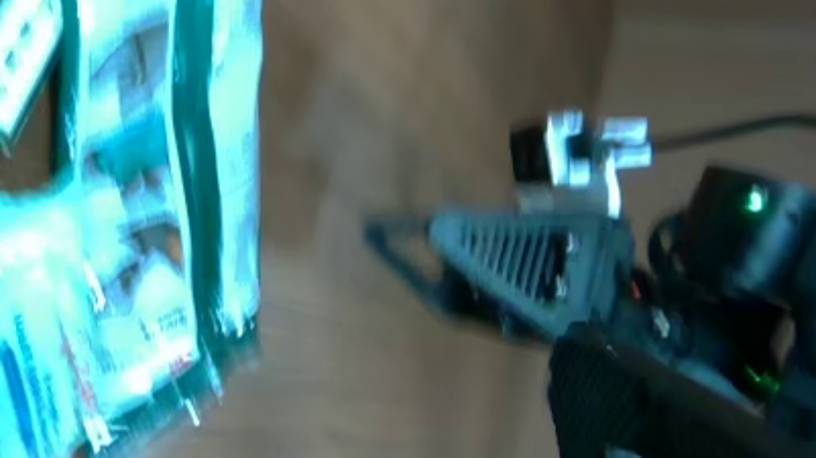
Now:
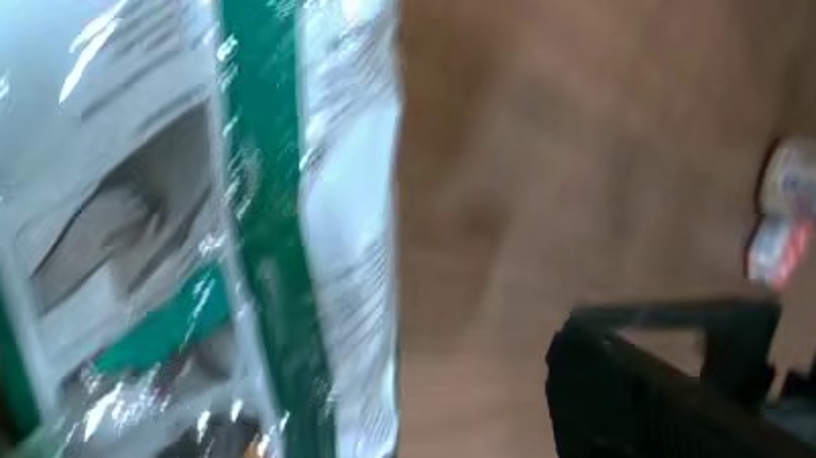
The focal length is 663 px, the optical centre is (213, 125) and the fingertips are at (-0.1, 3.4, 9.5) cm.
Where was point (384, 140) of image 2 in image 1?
[254, 74]
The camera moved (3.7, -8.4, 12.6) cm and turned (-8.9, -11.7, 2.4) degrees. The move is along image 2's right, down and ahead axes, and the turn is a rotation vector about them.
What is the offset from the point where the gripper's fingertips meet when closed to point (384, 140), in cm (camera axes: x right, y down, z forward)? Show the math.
In image 1: (254, 74)
Lens distortion: small
Corrected for the turn = (254, 74) rotated by (8.9, 11.7, -2.4) degrees = (392, -40)
Parallax in y = -40 - 140 = -180 px
Pixels from centre = -40 - 125 = -165 px
Depth = (focal length · move down - pixels from centre · move ahead) / parallax = (663 · (-8.4) - (-165) · 12.6) / (-180) = (-5569.2 - (-2079)) / (-180) = -3490.2 / (-180) = 19.4 cm
Right of the camera = (x - centre x) · depth / focal length = (384 - 213) · 19.4 / 663 = 5.0 cm
Down from the camera = (y - centre y) · depth / focal length = (140 - 125) · 19.4 / 663 = 0.4 cm
From the fingertips = (right, down, depth) - fingertips = (5.0, 0.4, 19.4) - (-0.1, 3.4, 9.5) = (5.1, -3.0, 9.9) cm
Between the fingers? no
